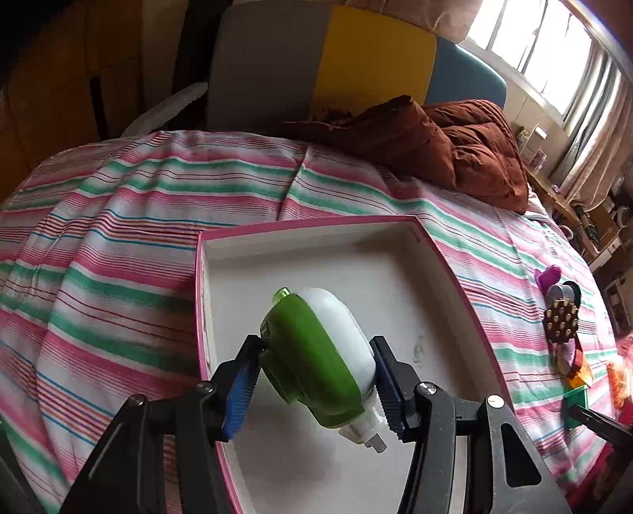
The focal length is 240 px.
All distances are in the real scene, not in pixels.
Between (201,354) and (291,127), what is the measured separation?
346 millimetres

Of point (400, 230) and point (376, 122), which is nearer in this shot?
point (400, 230)

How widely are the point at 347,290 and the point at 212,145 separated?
10.79 inches

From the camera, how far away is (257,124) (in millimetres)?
722

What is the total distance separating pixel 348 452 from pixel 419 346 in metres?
0.094

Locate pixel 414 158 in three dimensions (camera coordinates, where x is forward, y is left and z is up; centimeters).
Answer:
(28.8, -13.8, 16.3)

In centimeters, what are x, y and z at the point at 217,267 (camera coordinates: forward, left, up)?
(17.6, 7.4, 0.7)

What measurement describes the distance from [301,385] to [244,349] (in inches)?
1.14

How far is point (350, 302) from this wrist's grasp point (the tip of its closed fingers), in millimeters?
59

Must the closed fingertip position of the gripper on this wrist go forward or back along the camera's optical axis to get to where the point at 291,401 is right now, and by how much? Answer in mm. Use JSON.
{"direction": "back", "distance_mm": 33}

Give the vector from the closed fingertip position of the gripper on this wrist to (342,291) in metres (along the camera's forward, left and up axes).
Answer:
(0.054, -0.022, 0.024)

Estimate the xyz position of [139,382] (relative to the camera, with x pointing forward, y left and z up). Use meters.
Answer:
(0.123, 0.119, -0.072)

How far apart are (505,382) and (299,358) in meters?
0.160

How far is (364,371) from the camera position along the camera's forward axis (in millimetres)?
90

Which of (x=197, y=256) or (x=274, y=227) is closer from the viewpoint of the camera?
(x=197, y=256)

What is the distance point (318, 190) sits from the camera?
252 millimetres

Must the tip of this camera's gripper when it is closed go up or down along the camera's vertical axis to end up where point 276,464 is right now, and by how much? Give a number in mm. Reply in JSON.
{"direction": "down", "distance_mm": 75}

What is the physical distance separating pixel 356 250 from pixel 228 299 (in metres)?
0.114

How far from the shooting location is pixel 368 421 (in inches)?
3.66

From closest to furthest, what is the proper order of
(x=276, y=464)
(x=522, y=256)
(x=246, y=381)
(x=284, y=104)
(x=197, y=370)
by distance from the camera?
(x=246, y=381) → (x=276, y=464) → (x=197, y=370) → (x=522, y=256) → (x=284, y=104)

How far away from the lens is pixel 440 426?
5.3 centimetres

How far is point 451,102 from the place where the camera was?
463 mm

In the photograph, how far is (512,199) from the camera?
34.2 centimetres

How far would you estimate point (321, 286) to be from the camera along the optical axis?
184 millimetres

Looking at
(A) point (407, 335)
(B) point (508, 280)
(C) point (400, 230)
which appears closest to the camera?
(A) point (407, 335)

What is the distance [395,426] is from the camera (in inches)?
2.67

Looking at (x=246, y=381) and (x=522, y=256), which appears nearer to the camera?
(x=246, y=381)
